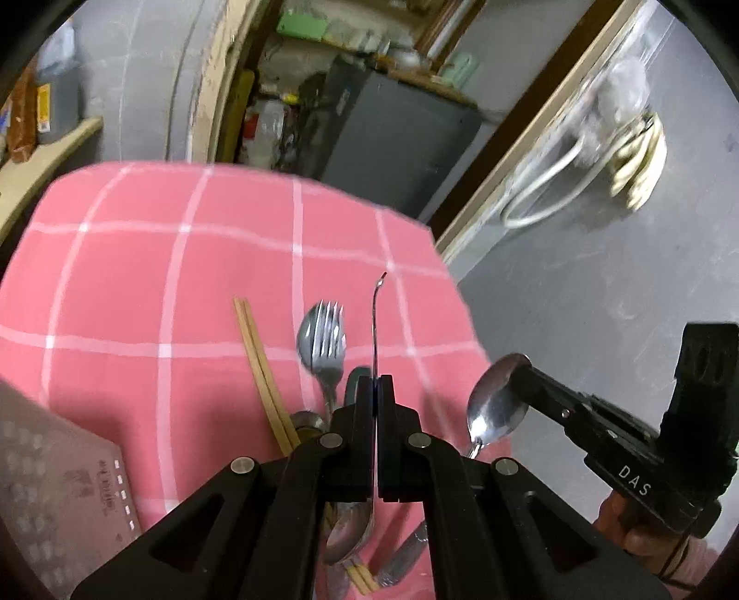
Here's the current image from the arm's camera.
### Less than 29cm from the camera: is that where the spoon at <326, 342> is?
yes

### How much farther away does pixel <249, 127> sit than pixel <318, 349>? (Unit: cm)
82.7

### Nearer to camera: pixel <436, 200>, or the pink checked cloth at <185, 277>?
pink checked cloth at <185, 277>

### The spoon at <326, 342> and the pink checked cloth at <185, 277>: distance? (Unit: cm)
11.9

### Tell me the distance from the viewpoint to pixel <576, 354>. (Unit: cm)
54.8

